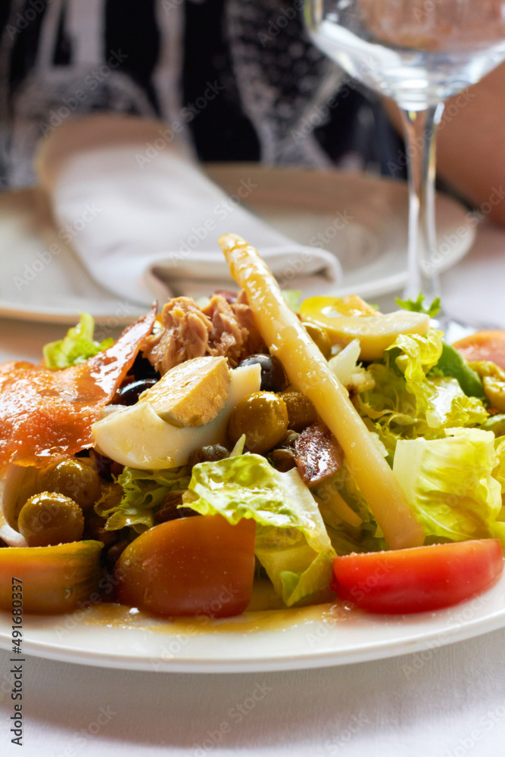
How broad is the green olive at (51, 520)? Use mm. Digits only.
19
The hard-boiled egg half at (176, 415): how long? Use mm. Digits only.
54
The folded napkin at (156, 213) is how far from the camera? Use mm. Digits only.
643
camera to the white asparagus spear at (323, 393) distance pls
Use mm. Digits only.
370
